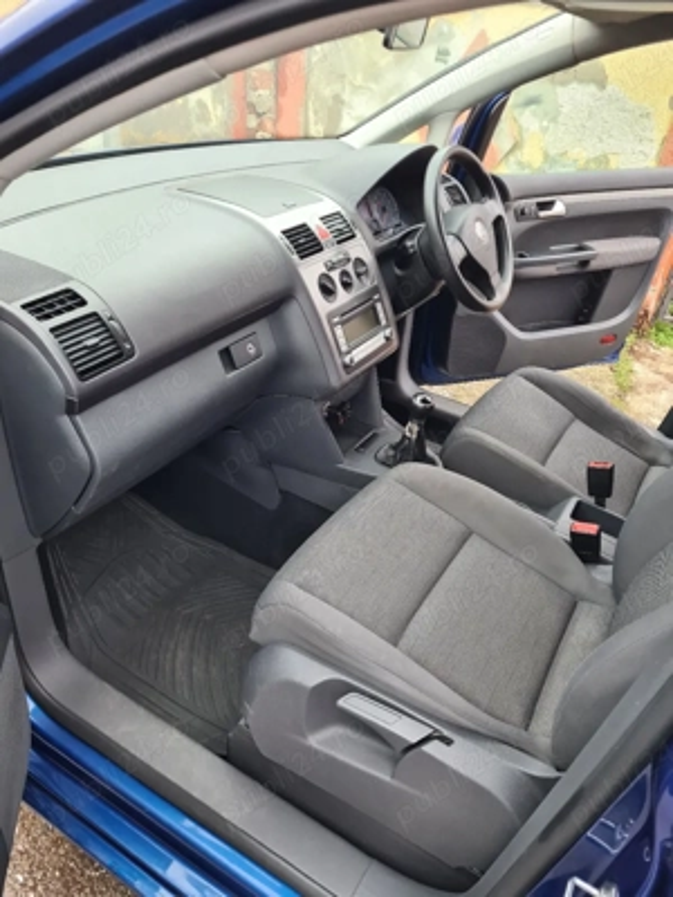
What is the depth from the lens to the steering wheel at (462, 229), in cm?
153.5
